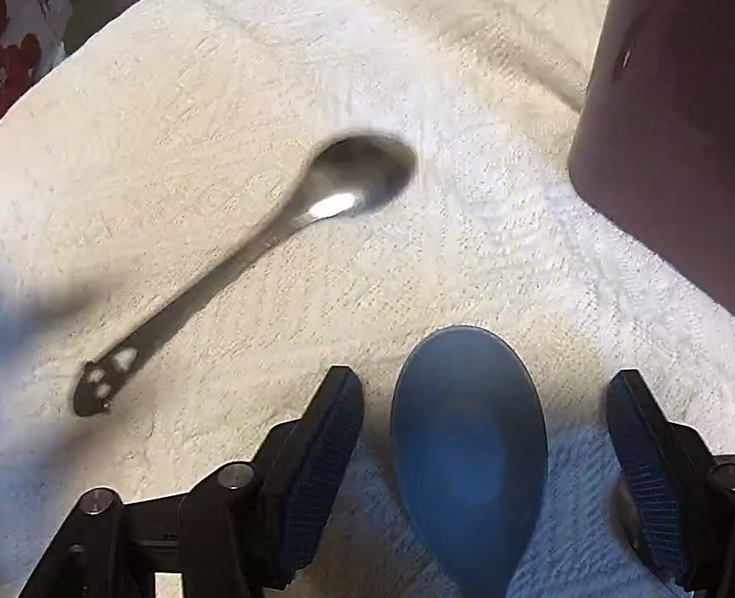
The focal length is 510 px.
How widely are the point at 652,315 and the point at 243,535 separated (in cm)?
11.7

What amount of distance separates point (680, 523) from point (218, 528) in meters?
0.073

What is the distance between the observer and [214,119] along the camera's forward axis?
17.4 cm

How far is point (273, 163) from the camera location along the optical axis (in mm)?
161

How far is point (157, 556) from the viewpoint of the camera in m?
0.075

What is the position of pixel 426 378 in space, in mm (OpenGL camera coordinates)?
(14, -20, -125)

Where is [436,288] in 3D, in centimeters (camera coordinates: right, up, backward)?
(1.9, 0.3, -13.8)

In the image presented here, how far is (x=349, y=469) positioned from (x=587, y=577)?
66 millimetres

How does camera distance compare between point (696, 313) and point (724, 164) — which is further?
point (696, 313)

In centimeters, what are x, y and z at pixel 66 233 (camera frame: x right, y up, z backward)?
(-11.6, 2.0, -16.6)

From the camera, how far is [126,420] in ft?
0.454

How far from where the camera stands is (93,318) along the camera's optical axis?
152mm

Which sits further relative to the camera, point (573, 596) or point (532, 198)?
point (532, 198)

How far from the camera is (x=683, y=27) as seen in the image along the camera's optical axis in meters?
0.069

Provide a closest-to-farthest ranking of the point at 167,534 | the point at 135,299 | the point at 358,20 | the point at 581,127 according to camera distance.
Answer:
the point at 167,534
the point at 581,127
the point at 135,299
the point at 358,20

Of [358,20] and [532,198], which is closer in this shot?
[532,198]

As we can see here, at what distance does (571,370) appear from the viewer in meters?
0.124

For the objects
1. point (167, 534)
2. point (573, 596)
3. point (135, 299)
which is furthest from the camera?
point (135, 299)

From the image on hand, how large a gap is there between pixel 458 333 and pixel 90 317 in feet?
0.392

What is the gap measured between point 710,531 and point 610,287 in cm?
8.3

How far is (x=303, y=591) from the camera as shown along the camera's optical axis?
0.115 meters

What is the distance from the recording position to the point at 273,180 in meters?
0.159
